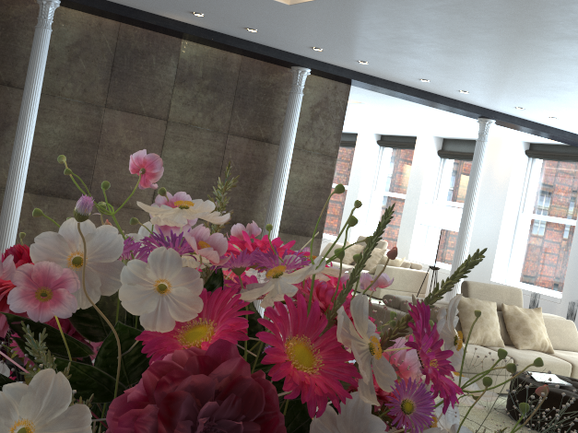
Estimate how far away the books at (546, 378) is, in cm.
660.5
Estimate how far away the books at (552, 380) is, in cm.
660.3
